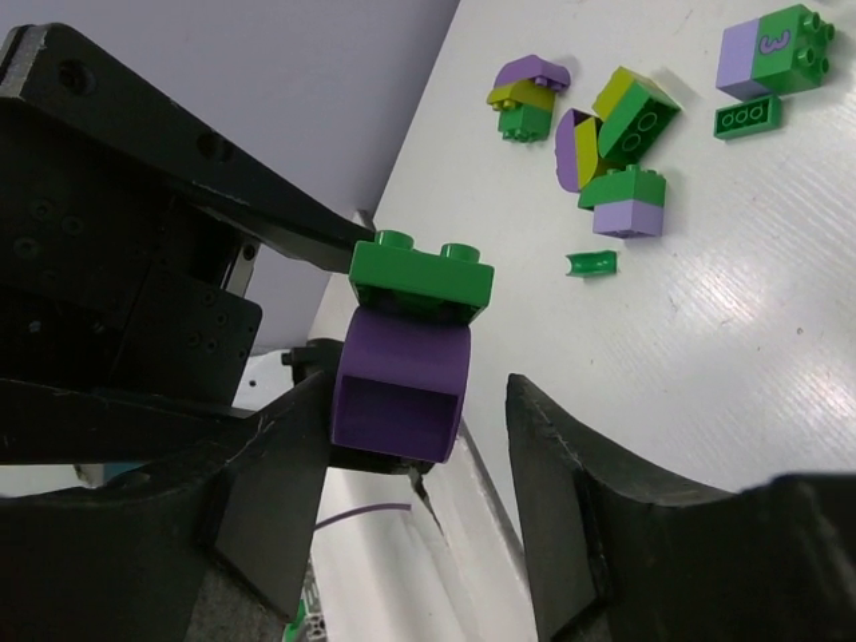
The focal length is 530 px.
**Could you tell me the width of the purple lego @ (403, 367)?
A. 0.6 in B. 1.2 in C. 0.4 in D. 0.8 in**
B. 1.2 in

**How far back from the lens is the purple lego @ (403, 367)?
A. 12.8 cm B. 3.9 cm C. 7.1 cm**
A. 12.8 cm

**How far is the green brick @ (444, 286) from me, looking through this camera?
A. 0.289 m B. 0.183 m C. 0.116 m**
C. 0.116 m

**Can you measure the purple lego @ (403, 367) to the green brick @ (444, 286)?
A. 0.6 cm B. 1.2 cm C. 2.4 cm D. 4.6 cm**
C. 2.4 cm

